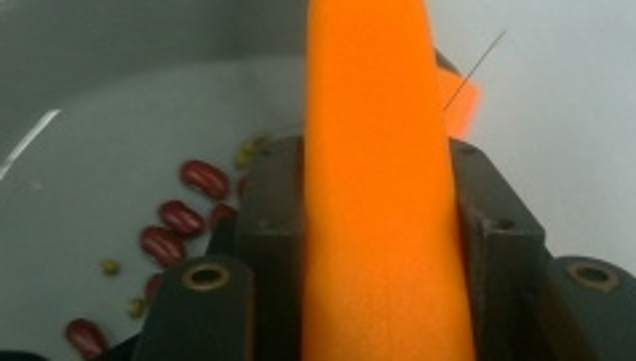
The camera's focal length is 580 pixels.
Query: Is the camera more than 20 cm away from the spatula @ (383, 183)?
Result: No
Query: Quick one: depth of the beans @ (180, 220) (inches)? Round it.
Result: About 7 in
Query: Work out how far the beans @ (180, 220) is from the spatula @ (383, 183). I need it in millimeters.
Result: About 102 mm
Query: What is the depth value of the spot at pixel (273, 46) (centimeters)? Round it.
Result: About 21 cm
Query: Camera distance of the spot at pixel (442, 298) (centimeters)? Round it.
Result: About 8 cm
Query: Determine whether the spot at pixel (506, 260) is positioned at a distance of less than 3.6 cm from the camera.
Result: No
